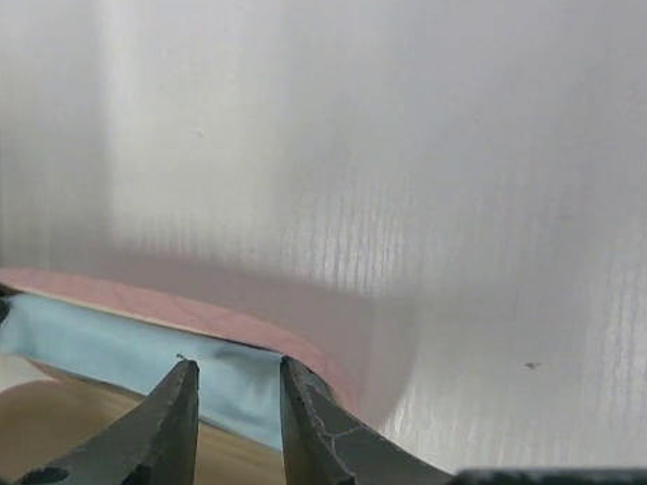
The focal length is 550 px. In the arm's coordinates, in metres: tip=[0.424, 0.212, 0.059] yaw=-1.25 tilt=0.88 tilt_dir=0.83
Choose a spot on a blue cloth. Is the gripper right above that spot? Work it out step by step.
Blue cloth: at (123, 352)
Going straight down, the gripper lands at: (261, 360)
Gap right in the picture ≈ -0.054 m
Gap up in the picture ≈ -0.003 m
Picture right, in the arm's axes = (cos(yaw), sin(yaw)) = (cos(-1.25), sin(-1.25)) = (0.315, -0.949)
Picture up, in the arm's axes = (-sin(yaw), cos(yaw)) = (0.949, 0.315)
Move = gap right * picture right + gap up * picture up = -0.054 * (0.315, -0.949) + (-0.003) * (0.949, 0.315) = (-0.020, 0.050) m
New position = tip + move = (0.424, 0.212) + (-0.020, 0.050) = (0.404, 0.262) m
Length of the move = sqrt((-0.020)^2 + 0.050^2) = 0.054 m
Lined up (within 0.02 m)? 0.054 >= 0.02, so no
